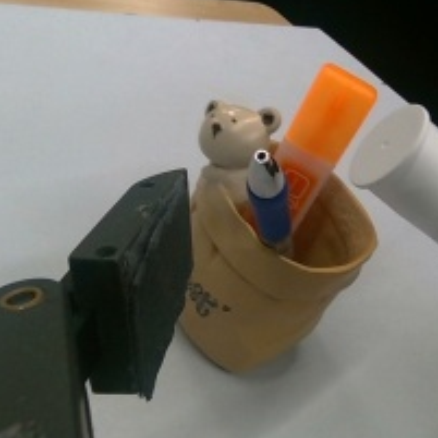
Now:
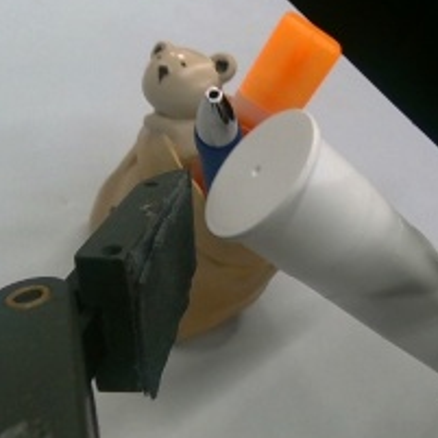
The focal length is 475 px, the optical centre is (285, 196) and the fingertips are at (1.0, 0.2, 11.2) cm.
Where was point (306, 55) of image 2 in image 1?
[345, 102]
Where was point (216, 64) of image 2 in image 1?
[263, 117]
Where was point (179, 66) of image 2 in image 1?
[230, 122]
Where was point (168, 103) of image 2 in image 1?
[222, 155]
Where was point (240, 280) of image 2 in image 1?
[295, 313]
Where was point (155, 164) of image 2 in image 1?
[213, 209]
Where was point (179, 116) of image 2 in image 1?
[233, 166]
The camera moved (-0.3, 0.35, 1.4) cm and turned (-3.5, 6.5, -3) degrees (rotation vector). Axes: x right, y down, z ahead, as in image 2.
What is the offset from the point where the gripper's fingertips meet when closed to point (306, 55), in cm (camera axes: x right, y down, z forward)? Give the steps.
Match in image 1: (345, 102)
Lens distortion: small
Without the rotation = (345, 102) rotated by (3.5, -6.5, 3) degrees = (297, 74)
Disparity in y = 74 − 55 = 19 px
Pixels from centre = 74 − 196 = -122 px
Depth = (focal length × move down − pixels from centre × move ahead) / disparity = (475 × 0.35 − (-122) × 1.4) / 19 = (166.25 − (-170.8)) / 19 = 337.05 / 19 = 17.7 cm
Right of the camera = (x − centre x) × depth / focal length = (306 − 285) × 17.7 / 475 = 0.8 cm
Down from the camera = (y − centre y) × depth / focal length = (55 − 196) × 17.7 / 475 = -5.3 cm
Offset = (right, down, depth) − fingertips = (0.8, -5.3, 17.7) − (1.0, 0.2, 11.2) = (-0.2, -5.5, 6.5) cm
Is that point where the fingertips would close? no
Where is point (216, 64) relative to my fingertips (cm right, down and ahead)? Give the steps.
Match in image 1: (263, 117)
Lens distortion: small
Without the rotation = (263, 117) rotated by (3.5, -6.5, 3) degrees = (213, 83)
Disparity in y = 83 − 64 = 19 px
Pixels from centre = 83 − 196 = -113 px
Depth = (focal length × move down − pixels from centre × move ahead) / disparity = (475 × 0.35 − (-113) × 1.4) / 19 = (166.25 − (-158.2)) / 19 = 324.45 / 19 = 17.1 cm
Right of the camera = (x − centre x) × depth / focal length = (216 − 285) × 17.1 / 475 = -2.5 cm
Down from the camera = (y − centre y) × depth / focal length = (64 − 196) × 17.1 / 475 = -4.8 cm
Offset = (right, down, depth) − fingertips = (-2.5, -4.8, 17.1) − (1.0, 0.2, 11.2) = (-3.5, -5.0, 5.9) cm
Is that point where the fingertips would close? no
